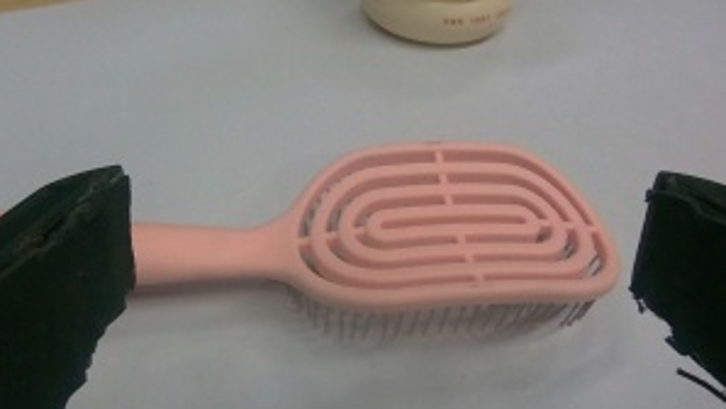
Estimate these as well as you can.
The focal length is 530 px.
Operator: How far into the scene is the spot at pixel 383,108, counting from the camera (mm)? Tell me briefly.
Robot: Its depth is about 290 millimeters.
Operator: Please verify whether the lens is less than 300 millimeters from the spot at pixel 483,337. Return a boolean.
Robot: true
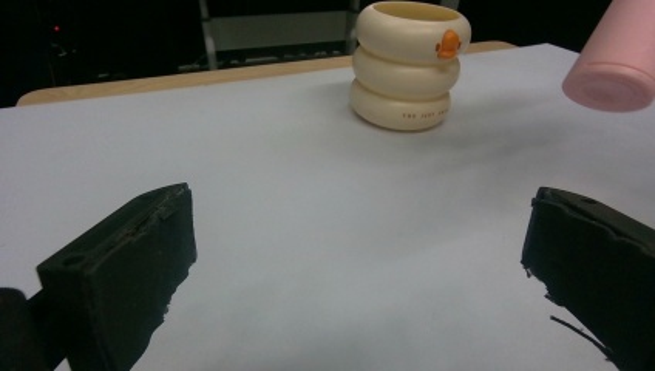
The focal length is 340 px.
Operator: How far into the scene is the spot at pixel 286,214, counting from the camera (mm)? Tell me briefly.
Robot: Its depth is about 231 millimeters.
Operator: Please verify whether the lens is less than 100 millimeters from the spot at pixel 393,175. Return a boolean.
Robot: false
